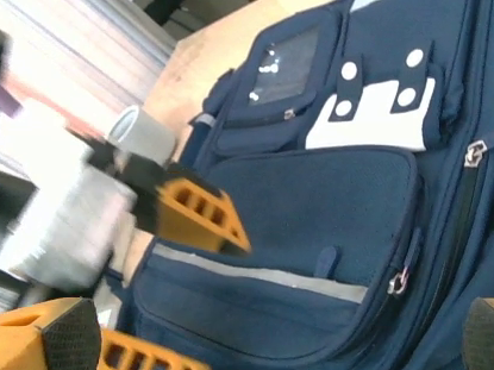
Q: Would cropping away the left half of this picture keep the part of the blue backpack located at (396, 142) in view?
A: yes
Q: Which side, right or left, should the arm veer to deliberately nudge the blue backpack located at (396, 142)?
A: right
